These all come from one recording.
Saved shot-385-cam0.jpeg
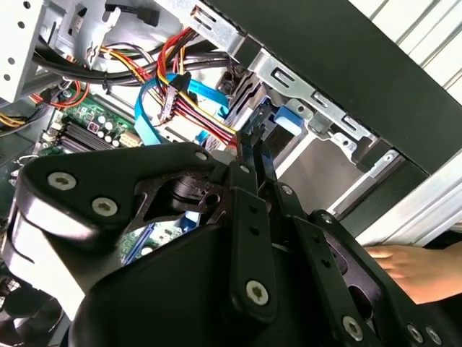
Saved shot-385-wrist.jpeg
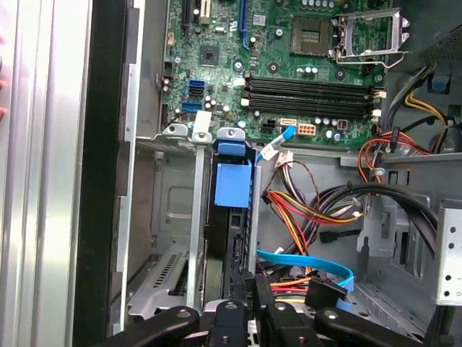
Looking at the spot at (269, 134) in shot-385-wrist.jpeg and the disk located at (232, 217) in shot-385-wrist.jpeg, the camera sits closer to the disk located at (232, 217) in shot-385-wrist.jpeg.
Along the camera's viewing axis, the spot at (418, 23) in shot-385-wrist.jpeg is 0.275m out.
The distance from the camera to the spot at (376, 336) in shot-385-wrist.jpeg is 0.093m.
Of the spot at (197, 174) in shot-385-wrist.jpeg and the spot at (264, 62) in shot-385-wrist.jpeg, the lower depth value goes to the spot at (197, 174) in shot-385-wrist.jpeg.
